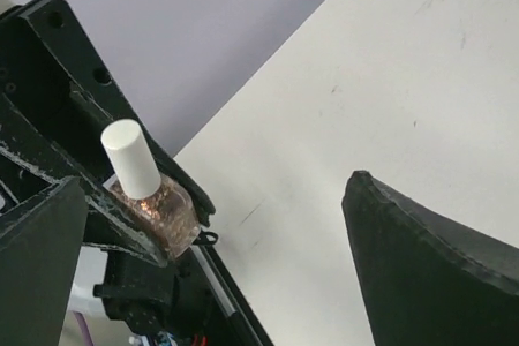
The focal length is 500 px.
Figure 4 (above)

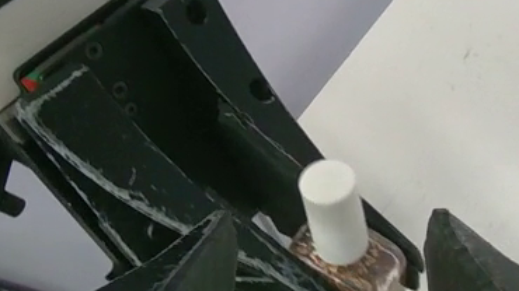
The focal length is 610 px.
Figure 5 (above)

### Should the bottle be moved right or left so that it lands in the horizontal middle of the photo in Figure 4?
right

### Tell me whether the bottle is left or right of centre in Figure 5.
right

